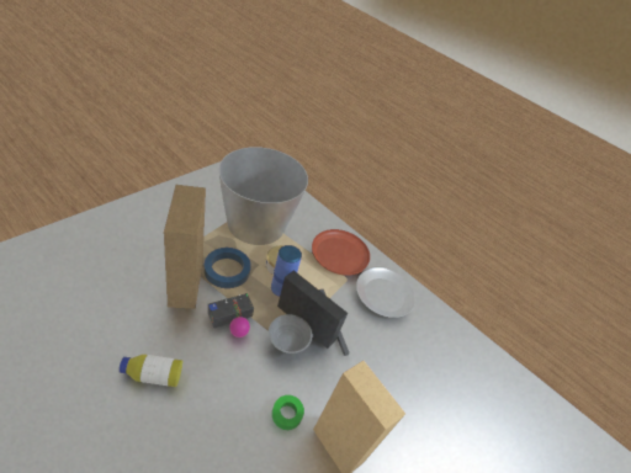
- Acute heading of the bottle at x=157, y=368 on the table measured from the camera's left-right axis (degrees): 3
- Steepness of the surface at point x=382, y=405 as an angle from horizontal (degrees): 0
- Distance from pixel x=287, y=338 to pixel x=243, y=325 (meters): 0.105
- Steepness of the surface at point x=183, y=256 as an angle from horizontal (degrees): 90
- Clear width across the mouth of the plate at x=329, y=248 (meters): 0.159
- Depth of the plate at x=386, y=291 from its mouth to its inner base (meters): 0.013
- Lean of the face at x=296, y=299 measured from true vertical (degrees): 0
